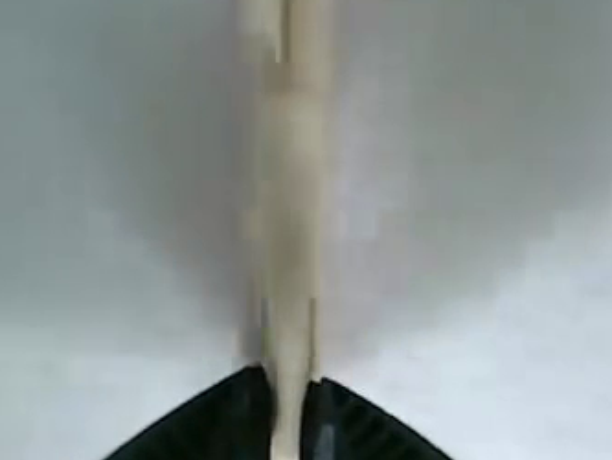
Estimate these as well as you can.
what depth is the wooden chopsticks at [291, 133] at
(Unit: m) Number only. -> 0.115
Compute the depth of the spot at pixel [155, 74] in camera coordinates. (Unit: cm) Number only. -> 11.3
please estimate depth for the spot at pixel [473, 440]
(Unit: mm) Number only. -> 135
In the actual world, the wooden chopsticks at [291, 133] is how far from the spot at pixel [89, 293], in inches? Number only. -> 1.6
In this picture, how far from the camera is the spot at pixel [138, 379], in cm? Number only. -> 13.2
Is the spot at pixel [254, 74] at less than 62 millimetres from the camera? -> No.
